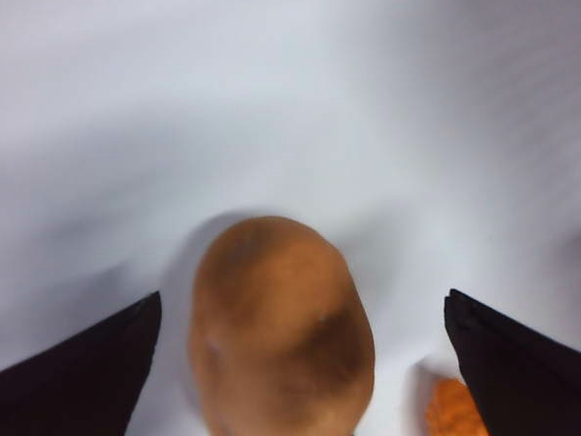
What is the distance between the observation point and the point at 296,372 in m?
0.154

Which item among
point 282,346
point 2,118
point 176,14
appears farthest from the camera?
point 176,14

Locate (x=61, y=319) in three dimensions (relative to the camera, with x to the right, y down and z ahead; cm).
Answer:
(-9.8, 4.3, 19.5)

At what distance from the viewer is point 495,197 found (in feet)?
0.800

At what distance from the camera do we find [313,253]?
175 mm

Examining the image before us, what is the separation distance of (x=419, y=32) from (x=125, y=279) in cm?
21.1

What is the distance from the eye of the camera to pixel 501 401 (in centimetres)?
7.8

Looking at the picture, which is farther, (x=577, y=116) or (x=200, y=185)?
(x=577, y=116)

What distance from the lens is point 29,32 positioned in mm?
226

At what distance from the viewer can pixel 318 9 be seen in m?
0.259

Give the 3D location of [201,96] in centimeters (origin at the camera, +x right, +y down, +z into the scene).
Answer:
(-4.6, -6.3, 23.2)

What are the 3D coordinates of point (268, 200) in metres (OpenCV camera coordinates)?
(-0.011, -0.009, 0.224)

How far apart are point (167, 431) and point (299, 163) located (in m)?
0.153

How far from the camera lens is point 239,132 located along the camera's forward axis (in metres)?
0.231

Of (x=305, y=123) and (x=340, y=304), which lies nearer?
(x=340, y=304)

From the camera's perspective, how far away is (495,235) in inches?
9.38

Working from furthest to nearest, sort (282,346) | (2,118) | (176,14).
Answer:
(176,14) → (2,118) → (282,346)

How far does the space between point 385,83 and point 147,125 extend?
0.131 m

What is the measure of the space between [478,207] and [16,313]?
0.228 metres

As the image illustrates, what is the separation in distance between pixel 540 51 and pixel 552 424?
0.874 feet

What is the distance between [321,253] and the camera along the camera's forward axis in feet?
0.589

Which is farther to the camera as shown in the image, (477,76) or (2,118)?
(477,76)
